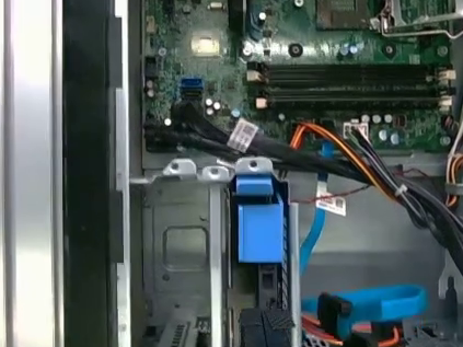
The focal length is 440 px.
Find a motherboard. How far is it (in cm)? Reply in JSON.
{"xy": [289, 10], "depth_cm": 34.8}
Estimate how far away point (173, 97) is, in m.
0.341
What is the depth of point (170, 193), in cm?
35.6
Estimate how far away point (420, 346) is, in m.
0.328
